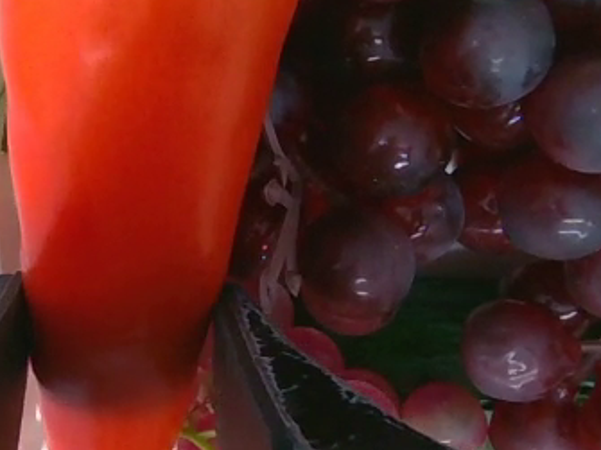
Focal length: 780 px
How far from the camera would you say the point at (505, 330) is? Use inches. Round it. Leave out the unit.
6
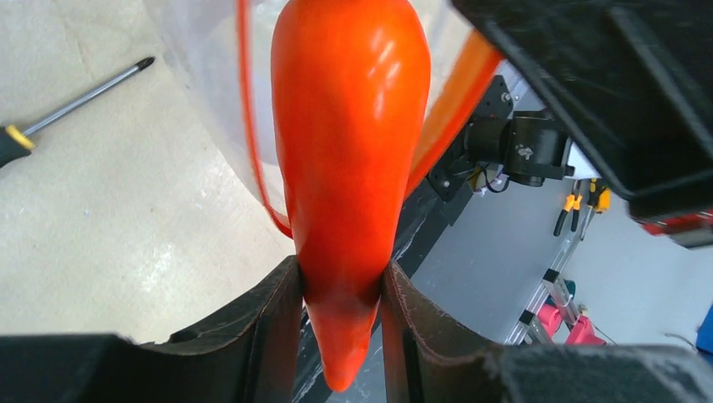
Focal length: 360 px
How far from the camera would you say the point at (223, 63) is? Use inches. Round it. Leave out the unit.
12
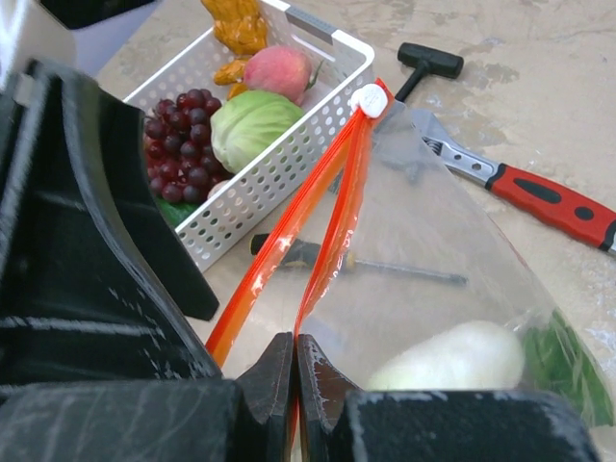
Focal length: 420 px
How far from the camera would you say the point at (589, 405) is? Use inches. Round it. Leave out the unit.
11
